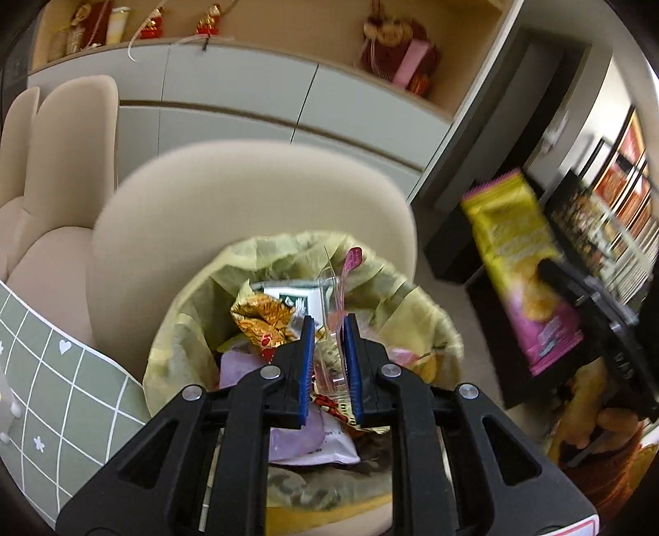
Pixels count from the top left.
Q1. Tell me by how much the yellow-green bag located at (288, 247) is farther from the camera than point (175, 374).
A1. Close to 10.6 centimetres.

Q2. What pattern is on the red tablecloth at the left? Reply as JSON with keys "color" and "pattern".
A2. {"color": "grey-green, not red", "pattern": "white grid with small hearts and flowers"}

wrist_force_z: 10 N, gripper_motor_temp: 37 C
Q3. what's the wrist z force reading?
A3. 10 N

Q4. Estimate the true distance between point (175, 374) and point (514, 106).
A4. About 288.2 centimetres, straight-line.

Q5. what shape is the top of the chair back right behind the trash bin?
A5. It's a wide, rounded arch.

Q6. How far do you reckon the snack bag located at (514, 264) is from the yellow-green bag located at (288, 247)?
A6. My estimate is 17.4 centimetres.

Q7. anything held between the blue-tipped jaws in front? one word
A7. Unclear

